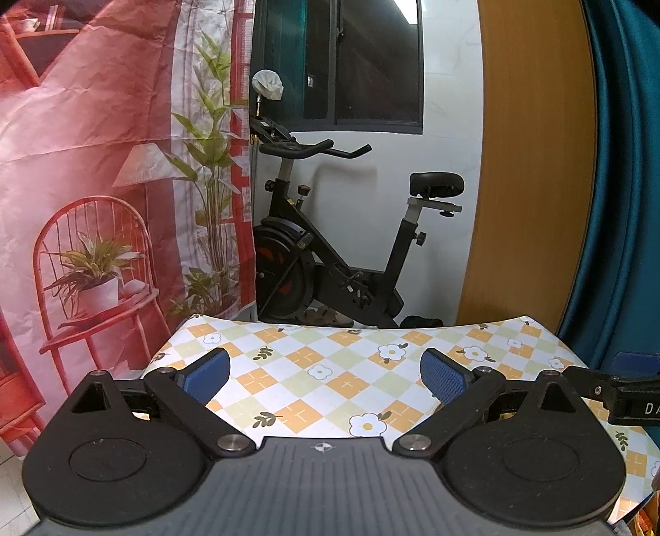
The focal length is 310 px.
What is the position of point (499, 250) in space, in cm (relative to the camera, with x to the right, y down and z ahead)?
(45.0, -7.4, 70.3)

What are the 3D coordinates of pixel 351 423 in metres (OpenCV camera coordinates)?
(0.041, 0.218, 0.430)

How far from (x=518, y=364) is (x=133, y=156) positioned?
1.12 metres

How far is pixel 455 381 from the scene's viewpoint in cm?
10.2

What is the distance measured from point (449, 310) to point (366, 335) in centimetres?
94.3

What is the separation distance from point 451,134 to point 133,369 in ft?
5.08

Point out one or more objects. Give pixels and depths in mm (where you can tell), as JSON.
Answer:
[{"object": "red printed backdrop", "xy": [103, 186], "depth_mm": 668}, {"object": "exercise bike", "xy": [350, 283]}, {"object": "teal curtain", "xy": [627, 186]}, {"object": "wooden panel", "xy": [532, 165], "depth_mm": 590}]

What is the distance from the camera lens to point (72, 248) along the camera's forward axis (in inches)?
24.35

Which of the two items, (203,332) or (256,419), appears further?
(203,332)

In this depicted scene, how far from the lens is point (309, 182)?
1.55 meters

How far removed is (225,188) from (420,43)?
1108mm

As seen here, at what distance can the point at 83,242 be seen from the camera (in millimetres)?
648

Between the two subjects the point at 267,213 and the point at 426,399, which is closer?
the point at 426,399

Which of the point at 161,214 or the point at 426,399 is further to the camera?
the point at 161,214

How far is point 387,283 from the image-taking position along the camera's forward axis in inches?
48.59

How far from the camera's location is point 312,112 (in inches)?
61.13

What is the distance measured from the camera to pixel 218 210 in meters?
1.10

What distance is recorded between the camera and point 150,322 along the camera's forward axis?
0.92m
